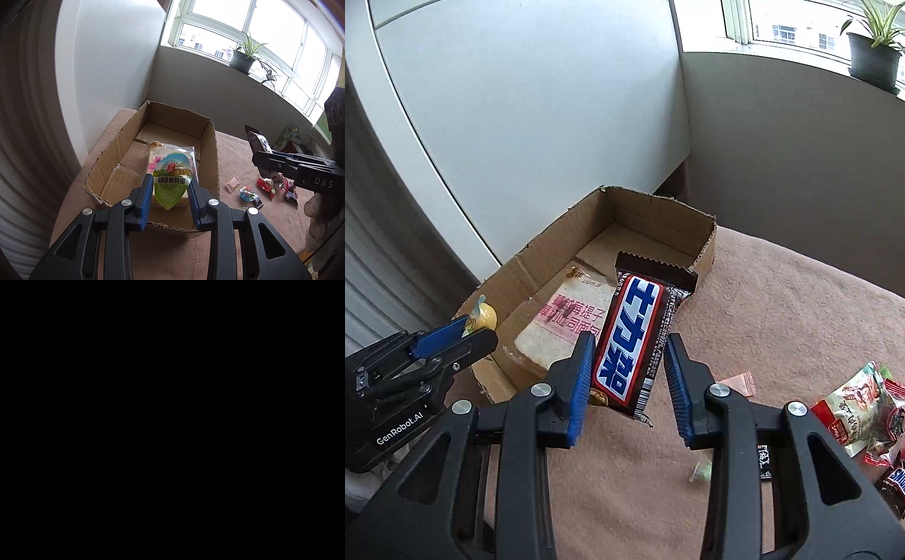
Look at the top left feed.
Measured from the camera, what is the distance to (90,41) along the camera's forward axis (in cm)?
13.1

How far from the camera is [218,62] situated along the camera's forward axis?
61.2cm

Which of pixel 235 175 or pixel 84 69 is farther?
pixel 235 175

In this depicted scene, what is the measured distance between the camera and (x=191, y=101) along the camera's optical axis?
2.589 ft

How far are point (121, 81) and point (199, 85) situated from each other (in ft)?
1.734

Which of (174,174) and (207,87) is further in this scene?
(207,87)

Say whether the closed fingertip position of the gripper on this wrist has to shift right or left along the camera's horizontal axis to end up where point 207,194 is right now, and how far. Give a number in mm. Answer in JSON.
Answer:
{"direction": "right", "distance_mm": 27}

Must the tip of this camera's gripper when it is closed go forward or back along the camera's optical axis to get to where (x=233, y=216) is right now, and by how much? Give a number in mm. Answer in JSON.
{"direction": "back", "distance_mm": 66}

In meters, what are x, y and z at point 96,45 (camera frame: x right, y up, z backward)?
(-0.122, 0.162, -0.150)

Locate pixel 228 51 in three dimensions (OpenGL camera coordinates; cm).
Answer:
(66.0, 103.2, -113.4)

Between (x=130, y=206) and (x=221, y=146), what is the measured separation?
0.332 m

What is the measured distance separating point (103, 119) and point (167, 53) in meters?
0.566

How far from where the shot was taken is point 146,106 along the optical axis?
1.013ft

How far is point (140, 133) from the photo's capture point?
306mm

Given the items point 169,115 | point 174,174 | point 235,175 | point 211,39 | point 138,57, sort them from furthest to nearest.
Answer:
point 211,39, point 138,57, point 169,115, point 235,175, point 174,174

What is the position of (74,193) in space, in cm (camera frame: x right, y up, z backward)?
(-16.5, -8.6, -17.3)

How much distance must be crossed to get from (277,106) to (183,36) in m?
1.154

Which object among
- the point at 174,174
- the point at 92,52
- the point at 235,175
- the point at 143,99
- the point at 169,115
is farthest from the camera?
the point at 143,99

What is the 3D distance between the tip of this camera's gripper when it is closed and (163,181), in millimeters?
20

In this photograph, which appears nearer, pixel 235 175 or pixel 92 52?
pixel 92 52

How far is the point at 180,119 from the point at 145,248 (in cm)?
28.9

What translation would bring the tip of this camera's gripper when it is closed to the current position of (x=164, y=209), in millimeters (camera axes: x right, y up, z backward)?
(-7, -71, -59)

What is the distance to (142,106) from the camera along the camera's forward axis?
28.7 centimetres

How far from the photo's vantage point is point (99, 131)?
0.281 metres

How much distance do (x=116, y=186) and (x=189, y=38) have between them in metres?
1.534

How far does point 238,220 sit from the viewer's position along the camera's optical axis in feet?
0.199

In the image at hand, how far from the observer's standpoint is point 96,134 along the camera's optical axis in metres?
0.265
